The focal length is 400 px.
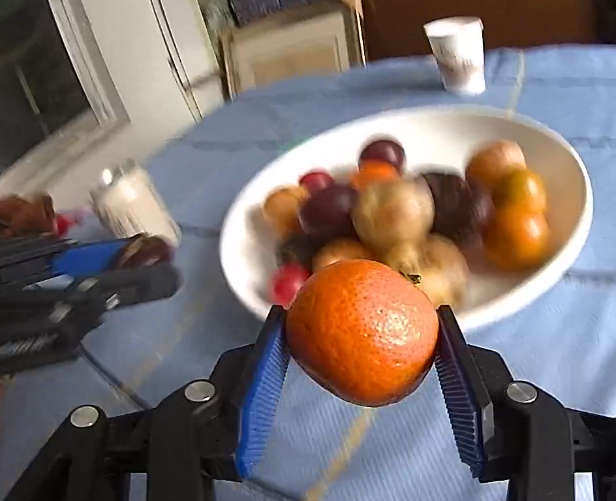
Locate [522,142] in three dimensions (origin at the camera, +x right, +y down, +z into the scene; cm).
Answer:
(16.5, -8.3, 27.2)

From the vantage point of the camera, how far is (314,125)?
19.83 inches

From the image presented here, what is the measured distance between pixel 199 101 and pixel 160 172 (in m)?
1.19

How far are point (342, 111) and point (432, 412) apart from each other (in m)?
0.43

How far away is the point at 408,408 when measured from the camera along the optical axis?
0.18 metres

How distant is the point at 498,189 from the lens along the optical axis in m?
0.22

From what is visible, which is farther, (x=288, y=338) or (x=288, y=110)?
(x=288, y=110)

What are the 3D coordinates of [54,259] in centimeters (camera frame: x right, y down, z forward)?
(-14.2, 0.8, 19.3)

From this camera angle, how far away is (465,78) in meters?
0.43

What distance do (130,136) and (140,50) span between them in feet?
1.11

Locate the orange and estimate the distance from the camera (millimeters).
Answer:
[363,339], 102 millimeters

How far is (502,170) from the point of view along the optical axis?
0.23 meters

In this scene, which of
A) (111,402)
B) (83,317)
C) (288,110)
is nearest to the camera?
(83,317)

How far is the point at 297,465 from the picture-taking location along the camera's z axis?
176 millimetres

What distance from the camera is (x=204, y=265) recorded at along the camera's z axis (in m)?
0.34

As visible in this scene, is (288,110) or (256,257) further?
(288,110)

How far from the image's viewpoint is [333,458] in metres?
0.17

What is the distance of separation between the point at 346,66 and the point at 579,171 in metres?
1.24
